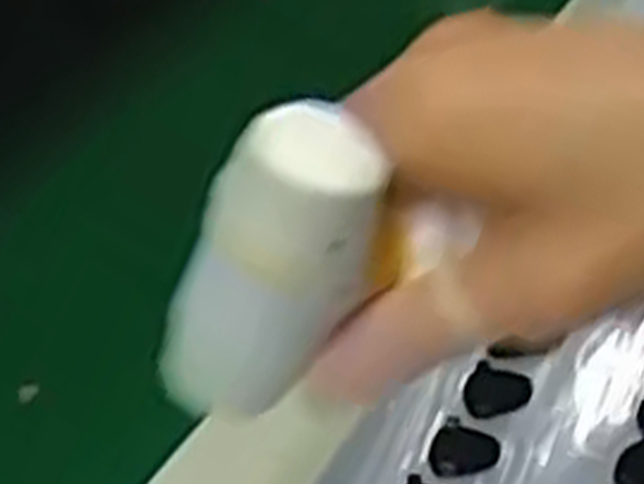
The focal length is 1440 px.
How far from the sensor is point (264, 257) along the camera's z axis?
24.7 centimetres

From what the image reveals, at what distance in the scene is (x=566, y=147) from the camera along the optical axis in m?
0.245

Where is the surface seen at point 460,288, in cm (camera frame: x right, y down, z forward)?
(2.5, 0.9, 26.2)

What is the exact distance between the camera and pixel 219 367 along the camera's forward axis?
0.879ft

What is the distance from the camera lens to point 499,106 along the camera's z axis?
9.92 inches

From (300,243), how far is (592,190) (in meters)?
0.050

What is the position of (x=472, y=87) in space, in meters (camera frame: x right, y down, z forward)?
(0.027, -0.027, 0.255)

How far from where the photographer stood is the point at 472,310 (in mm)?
262

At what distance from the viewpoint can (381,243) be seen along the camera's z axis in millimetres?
269

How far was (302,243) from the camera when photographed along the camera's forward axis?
0.803ft

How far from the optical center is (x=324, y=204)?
0.239 meters

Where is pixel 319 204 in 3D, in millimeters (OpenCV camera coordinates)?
(0, -6, 239)

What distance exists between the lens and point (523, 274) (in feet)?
0.834
